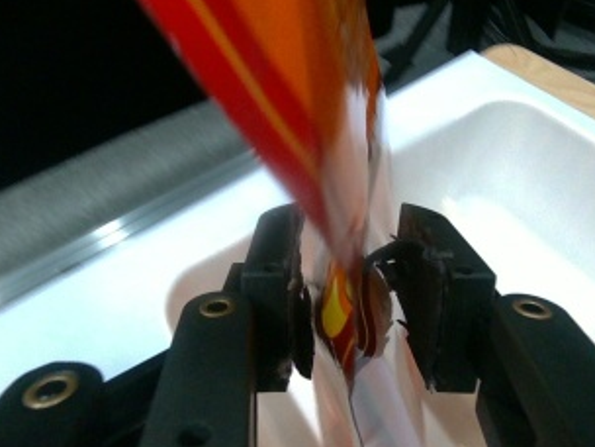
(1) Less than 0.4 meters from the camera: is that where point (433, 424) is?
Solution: yep
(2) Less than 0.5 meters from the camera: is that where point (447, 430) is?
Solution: yep
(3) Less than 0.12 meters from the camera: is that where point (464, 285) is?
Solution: yep
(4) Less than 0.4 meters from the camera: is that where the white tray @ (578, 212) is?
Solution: yep
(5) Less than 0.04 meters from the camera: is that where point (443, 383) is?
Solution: nope
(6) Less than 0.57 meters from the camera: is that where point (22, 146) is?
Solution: nope
